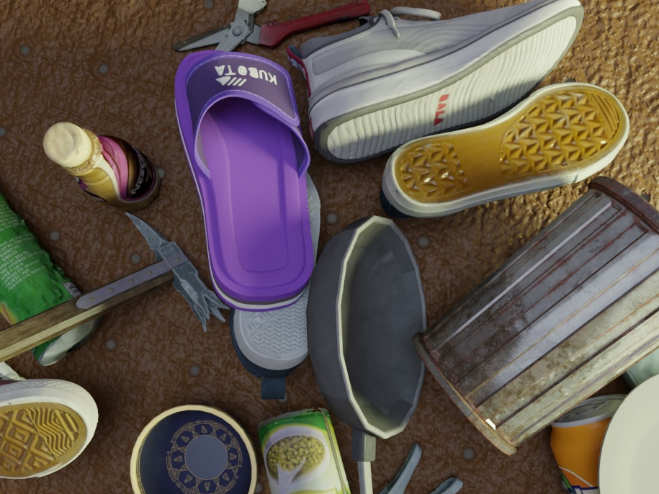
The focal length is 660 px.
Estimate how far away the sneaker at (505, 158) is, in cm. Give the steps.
Edge pixels: (381, 180), (628, 117)
Physical size across the view ≈ 22.3 cm
Apparent size = sqrt((628 - 381)^2 + (180 - 117)^2) = 255 px
Depth = focal length * physical size / apparent size = 660 * 22.3 / 255 = 57.7 cm
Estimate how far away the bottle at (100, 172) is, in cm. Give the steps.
Edge pixels: (43, 137), (158, 192)
Physical size across the view ≈ 11.1 cm
Apparent size = sqrt((158 - 43)^2 + (192 - 137)^2) = 127 px
Depth = focal length * physical size / apparent size = 660 * 11.1 / 127 = 57.7 cm
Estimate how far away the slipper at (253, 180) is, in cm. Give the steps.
Edge pixels: (223, 52), (277, 309)
Physical size across the view ≈ 21.7 cm
Apparent size = sqrt((277 - 223)^2 + (309 - 52)^2) = 263 px
Depth = focal length * physical size / apparent size = 660 * 21.7 / 263 = 54.5 cm
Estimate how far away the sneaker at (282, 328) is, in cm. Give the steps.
Edge pixels: (308, 176), (285, 400)
Physical size across the view ≈ 20.3 cm
Apparent size = sqrt((308 - 285)^2 + (400 - 176)^2) = 225 px
Depth = focal length * physical size / apparent size = 660 * 20.3 / 225 = 59.5 cm
